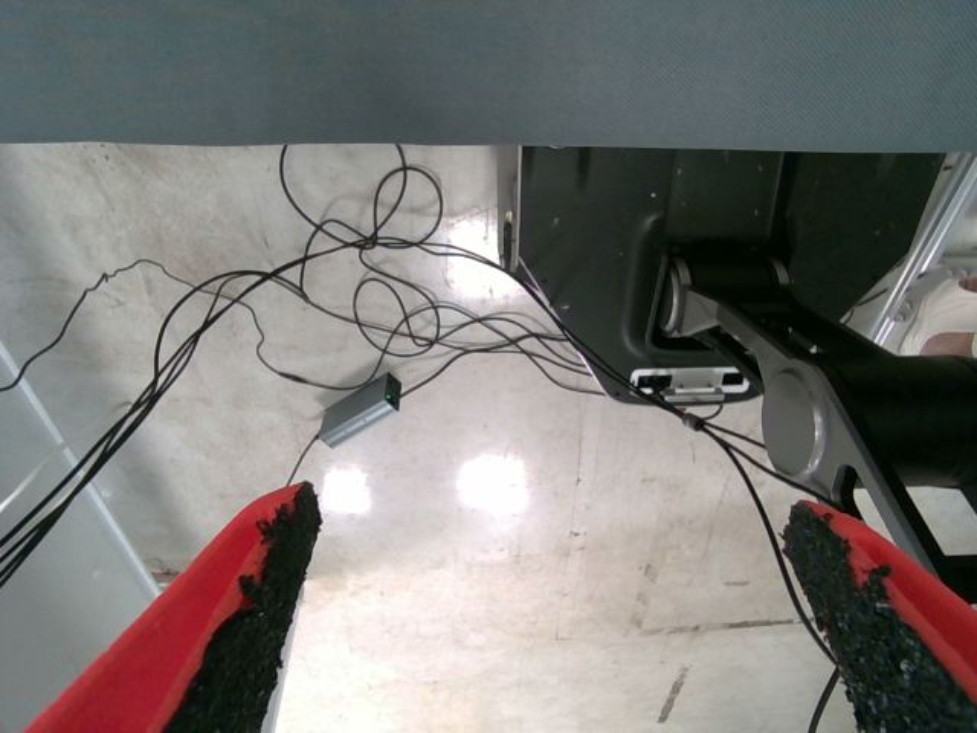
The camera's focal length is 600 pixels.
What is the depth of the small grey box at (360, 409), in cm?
142.7
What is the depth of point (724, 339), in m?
0.792
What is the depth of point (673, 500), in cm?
183.8
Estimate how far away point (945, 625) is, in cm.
6.9
